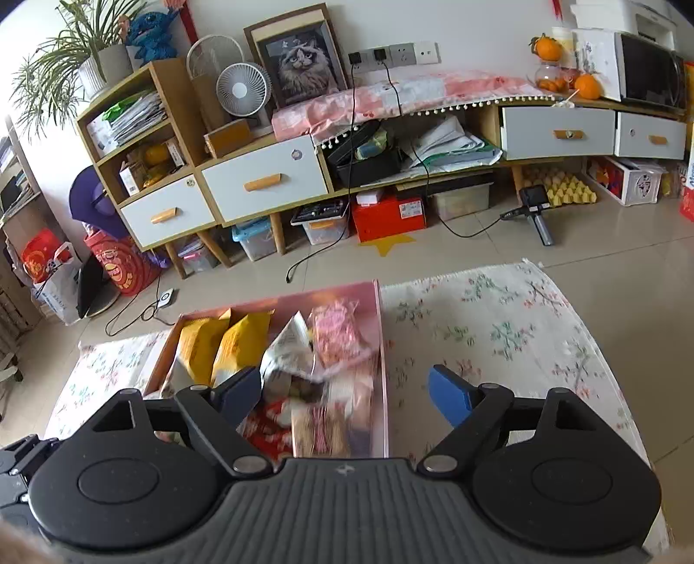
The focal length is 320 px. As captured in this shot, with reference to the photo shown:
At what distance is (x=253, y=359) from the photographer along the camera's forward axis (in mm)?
294

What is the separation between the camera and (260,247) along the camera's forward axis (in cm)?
113.7

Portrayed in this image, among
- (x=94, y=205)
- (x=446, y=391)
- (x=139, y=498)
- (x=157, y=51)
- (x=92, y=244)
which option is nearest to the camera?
(x=139, y=498)

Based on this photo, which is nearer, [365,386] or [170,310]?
[365,386]

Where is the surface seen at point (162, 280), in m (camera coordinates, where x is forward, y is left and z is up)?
(1.246, 0.789, 0.062)

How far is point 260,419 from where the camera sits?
0.822ft

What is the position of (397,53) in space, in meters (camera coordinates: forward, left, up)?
(0.874, -0.185, 0.832)

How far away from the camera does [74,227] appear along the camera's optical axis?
1.27 meters

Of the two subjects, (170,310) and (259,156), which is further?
(170,310)

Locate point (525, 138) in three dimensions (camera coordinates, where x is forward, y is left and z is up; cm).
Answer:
(77.1, -54.2, 46.7)

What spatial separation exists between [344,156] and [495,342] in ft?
2.44

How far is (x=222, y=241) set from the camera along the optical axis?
1158 millimetres

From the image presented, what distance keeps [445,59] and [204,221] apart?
1031mm

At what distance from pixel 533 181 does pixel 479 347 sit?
95.0 centimetres

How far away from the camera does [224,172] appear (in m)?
0.89

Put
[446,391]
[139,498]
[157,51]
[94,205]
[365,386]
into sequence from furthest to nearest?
[94,205] → [157,51] → [365,386] → [446,391] → [139,498]

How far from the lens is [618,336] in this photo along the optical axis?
550mm

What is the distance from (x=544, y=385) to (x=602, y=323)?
1.859 feet

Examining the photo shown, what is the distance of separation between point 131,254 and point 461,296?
53.46 inches

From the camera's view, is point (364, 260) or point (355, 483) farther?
point (364, 260)

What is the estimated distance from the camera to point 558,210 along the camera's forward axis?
3.077ft

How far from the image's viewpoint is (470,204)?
3.268 feet

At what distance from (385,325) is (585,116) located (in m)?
0.99
